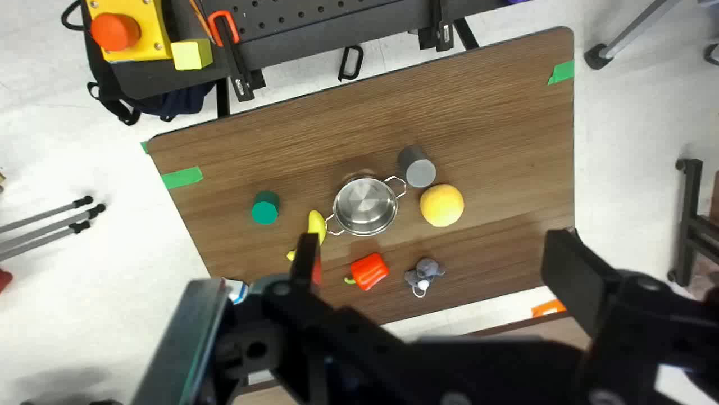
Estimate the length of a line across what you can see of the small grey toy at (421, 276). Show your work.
Physical size ≈ 6.2 cm
Edges: (412, 286), (436, 262)
Apparent size = √((436 − 412)² + (286 − 262)²) = 34 px
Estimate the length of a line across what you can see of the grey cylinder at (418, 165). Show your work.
Physical size ≈ 4.5 cm
Edges: (402, 177), (428, 158)
Apparent size = √((428 − 402)² + (177 − 158)²) = 32 px
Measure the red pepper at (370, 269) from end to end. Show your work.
Physical size ≈ 5.8 cm
Edges: (354, 280), (383, 262)
Apparent size = √((383 − 354)² + (280 − 262)²) = 34 px
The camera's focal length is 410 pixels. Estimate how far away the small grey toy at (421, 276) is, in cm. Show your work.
Depth = focal length × physical size ÷ apparent size = 410 × 6.2 ÷ 34 = 74.8 cm
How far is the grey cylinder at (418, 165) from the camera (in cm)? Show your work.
Depth = focal length × physical size ÷ apparent size = 410 × 4.5 ÷ 32 = 57.7 cm
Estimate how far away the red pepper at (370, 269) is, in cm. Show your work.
Depth = focal length × physical size ÷ apparent size = 410 × 5.8 ÷ 34 = 69.9 cm
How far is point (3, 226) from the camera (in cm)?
138.0
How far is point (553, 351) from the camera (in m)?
0.10
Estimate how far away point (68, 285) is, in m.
1.53
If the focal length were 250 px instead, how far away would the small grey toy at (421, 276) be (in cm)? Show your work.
Depth = focal length × physical size ÷ apparent size = 250 × 6.2 ÷ 34 = 45.6 cm
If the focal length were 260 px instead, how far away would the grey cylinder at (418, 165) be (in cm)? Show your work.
Depth = focal length × physical size ÷ apparent size = 260 × 4.5 ÷ 32 = 36.6 cm
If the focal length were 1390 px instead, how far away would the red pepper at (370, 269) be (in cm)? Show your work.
Depth = focal length × physical size ÷ apparent size = 1390 × 5.8 ÷ 34 = 237.1 cm
